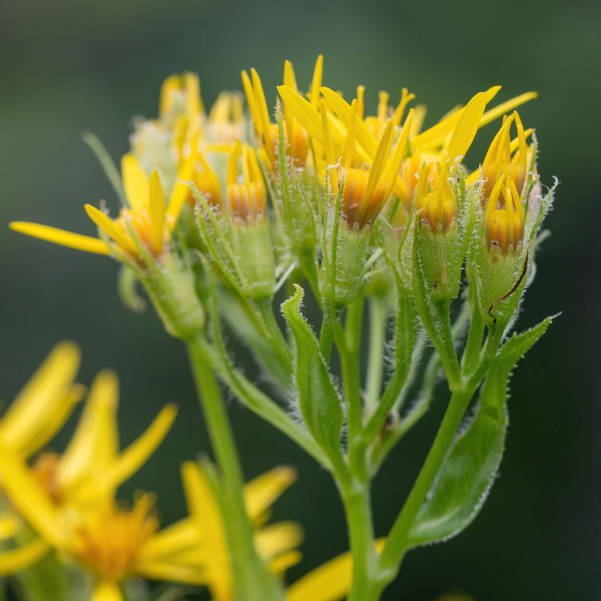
[request] What's the as-the-crow-flies distance from the narrow lance-shaped leaf located at (472, 452) to the yellow flower located at (422, 143)?
[reply] 2.3 cm
[request] Measure the cluster of flower buds located at (309, 214) to the unopened flower bud located at (250, 224), straight line.
[reply] 0.5 cm
[request] How long is the narrow lance-shaped leaf located at (472, 452) at its longest point?
[reply] 1.8 cm
